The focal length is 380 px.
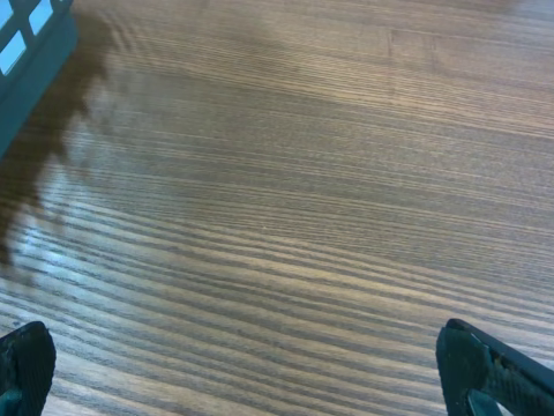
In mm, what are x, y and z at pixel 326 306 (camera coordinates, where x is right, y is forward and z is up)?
(26, 204, -53)

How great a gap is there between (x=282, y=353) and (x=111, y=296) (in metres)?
0.09

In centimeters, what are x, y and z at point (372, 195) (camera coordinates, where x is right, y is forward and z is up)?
(6.0, 24.4, 0.8)

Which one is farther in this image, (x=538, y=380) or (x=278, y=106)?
(x=278, y=106)

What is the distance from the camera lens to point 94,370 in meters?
0.17

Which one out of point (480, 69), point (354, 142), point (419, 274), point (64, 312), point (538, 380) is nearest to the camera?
point (538, 380)

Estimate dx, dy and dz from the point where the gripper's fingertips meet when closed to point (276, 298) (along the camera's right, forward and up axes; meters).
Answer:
(0.008, 0.108, -0.015)

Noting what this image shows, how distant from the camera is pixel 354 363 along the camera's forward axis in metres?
0.19

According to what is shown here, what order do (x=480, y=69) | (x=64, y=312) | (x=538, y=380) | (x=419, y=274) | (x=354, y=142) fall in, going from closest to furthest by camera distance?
(x=538, y=380)
(x=64, y=312)
(x=419, y=274)
(x=354, y=142)
(x=480, y=69)

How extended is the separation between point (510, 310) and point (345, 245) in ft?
0.32

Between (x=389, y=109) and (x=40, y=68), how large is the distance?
24.6 centimetres

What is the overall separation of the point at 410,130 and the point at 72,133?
0.770 feet

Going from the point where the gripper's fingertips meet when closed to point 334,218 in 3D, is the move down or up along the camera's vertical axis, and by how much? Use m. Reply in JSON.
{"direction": "up", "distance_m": 0.027}

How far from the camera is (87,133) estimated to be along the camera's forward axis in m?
0.24

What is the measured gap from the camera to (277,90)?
0.28 metres

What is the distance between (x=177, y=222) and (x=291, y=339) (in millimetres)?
91

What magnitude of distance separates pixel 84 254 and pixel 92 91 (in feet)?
0.41

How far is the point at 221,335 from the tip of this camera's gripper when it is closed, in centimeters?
10.2

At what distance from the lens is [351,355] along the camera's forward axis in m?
0.19

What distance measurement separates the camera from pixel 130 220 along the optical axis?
0.700 feet

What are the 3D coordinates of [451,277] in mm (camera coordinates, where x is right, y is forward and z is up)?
(100, 222, -40)

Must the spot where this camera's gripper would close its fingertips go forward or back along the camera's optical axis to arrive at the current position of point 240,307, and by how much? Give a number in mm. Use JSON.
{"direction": "forward", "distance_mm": 102}

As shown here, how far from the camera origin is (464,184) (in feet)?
0.84

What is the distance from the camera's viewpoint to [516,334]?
0.690 ft

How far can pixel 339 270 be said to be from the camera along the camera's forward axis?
0.706 ft

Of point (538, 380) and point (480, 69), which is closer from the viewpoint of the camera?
point (538, 380)

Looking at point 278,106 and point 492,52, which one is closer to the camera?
point 278,106
